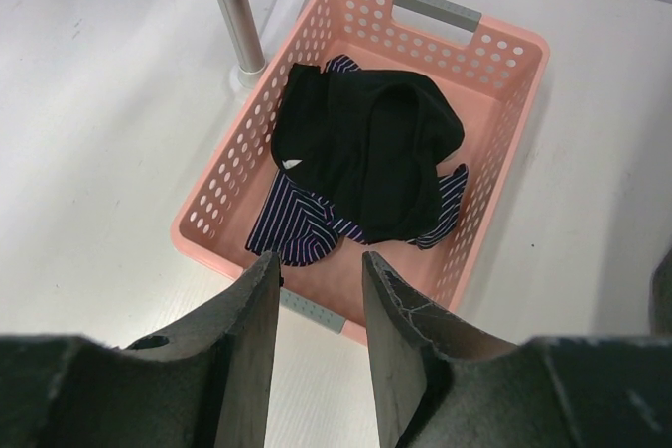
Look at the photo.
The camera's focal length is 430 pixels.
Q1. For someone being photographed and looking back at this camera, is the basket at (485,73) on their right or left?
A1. left

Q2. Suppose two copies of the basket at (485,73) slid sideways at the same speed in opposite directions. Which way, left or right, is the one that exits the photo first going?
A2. right

